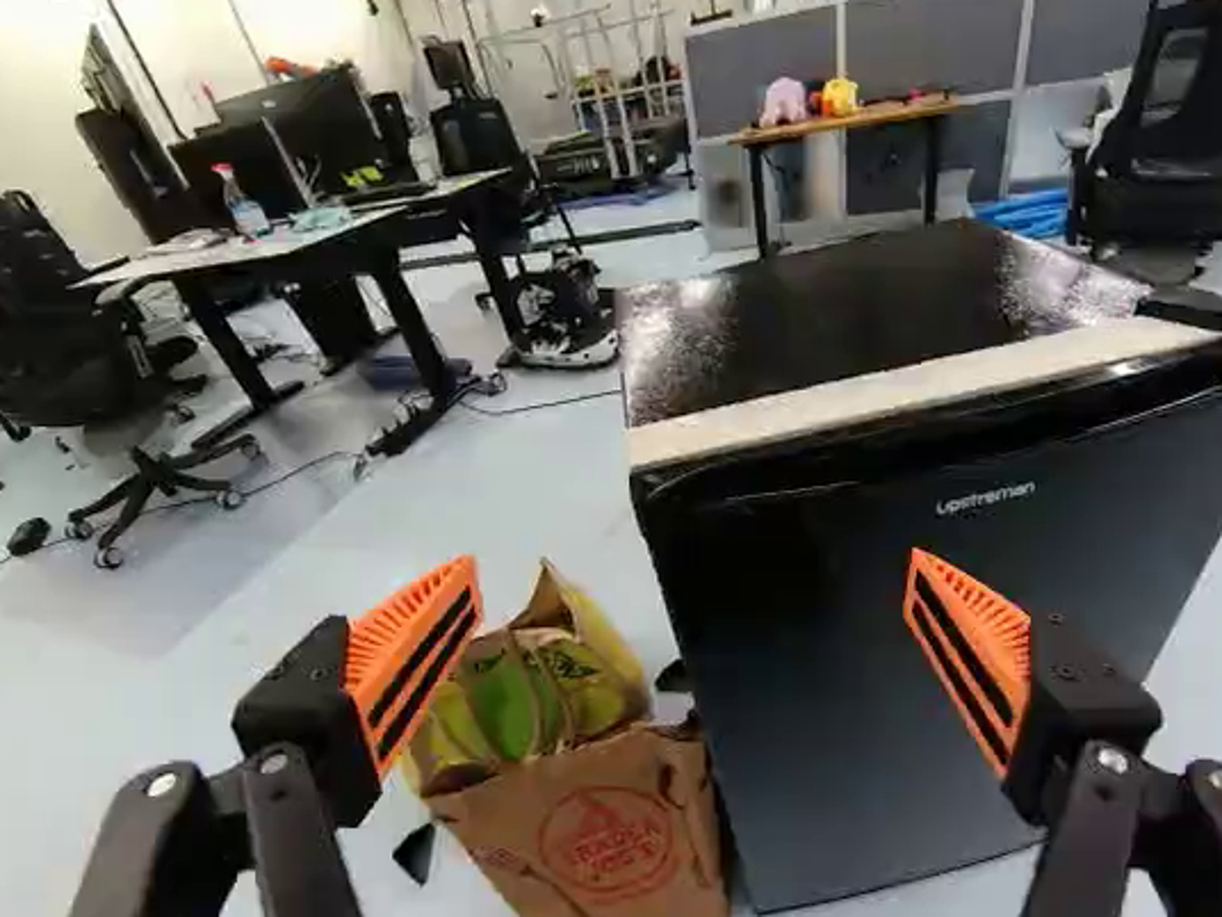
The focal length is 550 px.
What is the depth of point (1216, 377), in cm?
35.1
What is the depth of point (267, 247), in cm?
154.7
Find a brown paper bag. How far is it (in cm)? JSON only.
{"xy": [598, 838], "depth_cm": 71.2}
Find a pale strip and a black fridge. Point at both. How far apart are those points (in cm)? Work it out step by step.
Pale strip: pixel (1008, 368), depth ≈ 37.3 cm
Black fridge: pixel (956, 391), depth ≈ 36.0 cm
Difference in the image plane ≈ 4.6 cm
Depth difference = 37.3 - 36.0 = 1.3 cm
Distance = √(difference in the image plane² + depth difference²) = √(4.6² + 1.3²) = 4.8 cm
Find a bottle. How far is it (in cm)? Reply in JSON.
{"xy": [247, 215], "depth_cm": 169.8}
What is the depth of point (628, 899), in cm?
74.3
